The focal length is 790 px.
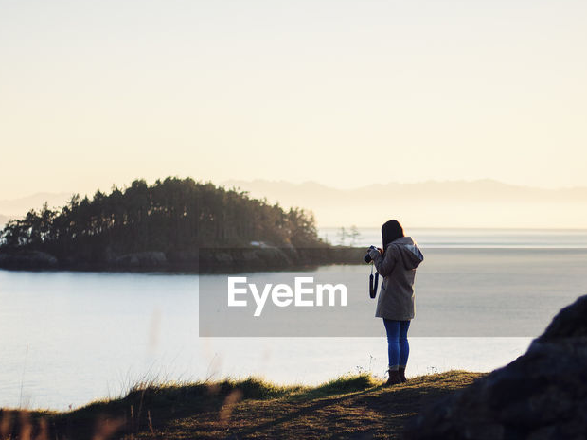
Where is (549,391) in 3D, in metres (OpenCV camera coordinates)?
(1.33, 0.89, 3.97)

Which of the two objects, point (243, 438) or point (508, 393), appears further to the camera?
point (243, 438)

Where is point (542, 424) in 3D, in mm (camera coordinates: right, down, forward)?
(1277, 1052, 3913)

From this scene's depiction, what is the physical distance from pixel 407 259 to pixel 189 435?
448cm

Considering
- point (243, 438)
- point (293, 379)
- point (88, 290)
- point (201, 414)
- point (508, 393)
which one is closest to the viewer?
point (508, 393)

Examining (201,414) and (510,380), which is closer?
(510,380)

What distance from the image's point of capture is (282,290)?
224ft

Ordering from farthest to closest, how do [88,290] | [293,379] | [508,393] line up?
[88,290] → [293,379] → [508,393]

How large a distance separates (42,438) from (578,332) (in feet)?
27.8

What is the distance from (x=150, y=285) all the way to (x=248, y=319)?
81.7 ft

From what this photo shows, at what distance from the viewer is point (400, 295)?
1283 centimetres

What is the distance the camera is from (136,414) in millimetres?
12633

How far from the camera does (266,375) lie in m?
24.9

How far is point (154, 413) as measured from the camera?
12697 millimetres

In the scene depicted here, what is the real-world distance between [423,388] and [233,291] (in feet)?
185

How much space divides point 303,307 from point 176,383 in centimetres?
3979

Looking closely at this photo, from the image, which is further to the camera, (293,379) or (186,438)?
(293,379)

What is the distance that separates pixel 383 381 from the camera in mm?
13944

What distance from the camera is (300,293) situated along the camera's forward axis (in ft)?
218

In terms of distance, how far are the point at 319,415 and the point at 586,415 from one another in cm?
788

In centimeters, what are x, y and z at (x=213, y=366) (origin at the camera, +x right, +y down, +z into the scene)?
(-241, 448, 2421)

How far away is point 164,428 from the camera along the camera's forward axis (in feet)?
37.9

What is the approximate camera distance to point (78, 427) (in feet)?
39.8
